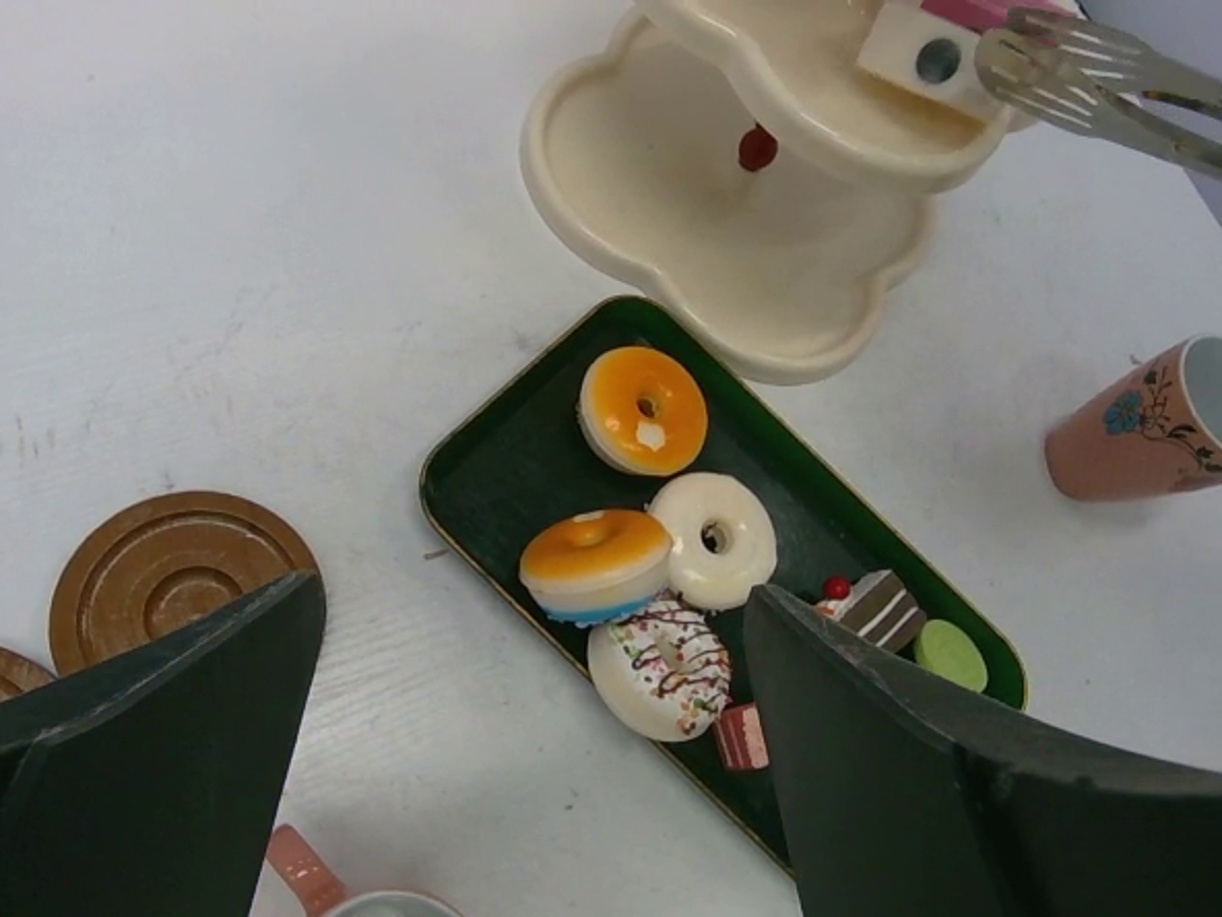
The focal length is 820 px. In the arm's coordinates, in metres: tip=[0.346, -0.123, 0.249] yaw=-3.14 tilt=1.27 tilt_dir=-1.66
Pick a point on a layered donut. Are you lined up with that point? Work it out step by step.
Layered donut: at (595, 566)
Spot straight below the gripper: (400, 727)
Offset right in the picture: about 0.070 m
Offset up in the picture: about 0.063 m
Picture right, in the arm's axes = (cos(yaw), sin(yaw)) = (cos(-3.14), sin(-3.14)) = (-1.000, -0.002)
Picture up, in the arm's axes = (-sin(yaw), cos(yaw)) = (0.002, -1.000)
Move = offset right * picture right + offset up * picture up = 0.070 * (-1.000, -0.002) + 0.063 * (0.002, -1.000) = (-0.070, -0.063) m
New position = tip + move = (0.346, -0.123) + (-0.070, -0.063) = (0.276, -0.186) m
Length of the move = sqrt((-0.070)^2 + (-0.063)^2) = 0.094 m
Lined up (within 0.02 m)? 0.094 >= 0.02, so no
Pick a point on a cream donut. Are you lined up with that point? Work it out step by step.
Cream donut: at (723, 542)
Spot straight below the gripper: (400, 727)
Offset right in the picture: about 0.148 m
Offset up in the picture: about 0.093 m
Picture right, in the arm's axes = (cos(yaw), sin(yaw)) = (cos(-3.14), sin(-3.14)) = (-1.000, -0.002)
Picture up, in the arm's axes = (-sin(yaw), cos(yaw)) = (0.002, -1.000)
Move = offset right * picture right + offset up * picture up = 0.148 * (-1.000, -0.002) + 0.093 * (0.002, -1.000) = (-0.148, -0.093) m
New position = tip + move = (0.346, -0.123) + (-0.148, -0.093) = (0.198, -0.216) m
Length of the move = sqrt((-0.148)^2 + (-0.093)^2) = 0.175 m
Lined up (within 0.02 m)? 0.175 >= 0.02, so no
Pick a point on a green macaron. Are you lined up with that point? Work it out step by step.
Green macaron: at (944, 649)
Spot straight below the gripper: (400, 727)
Offset right in the picture: about 0.282 m
Offset up in the picture: about 0.051 m
Picture right, in the arm's axes = (cos(yaw), sin(yaw)) = (cos(-3.14), sin(-3.14)) = (-1.000, -0.002)
Picture up, in the arm's axes = (-sin(yaw), cos(yaw)) = (0.002, -1.000)
Move = offset right * picture right + offset up * picture up = 0.282 * (-1.000, -0.002) + 0.051 * (0.002, -1.000) = (-0.282, -0.052) m
New position = tip + move = (0.346, -0.123) + (-0.282, -0.052) = (0.064, -0.175) m
Length of the move = sqrt((-0.282)^2 + (-0.052)^2) = 0.287 m
Lined up (within 0.02 m)? 0.287 >= 0.02, so no
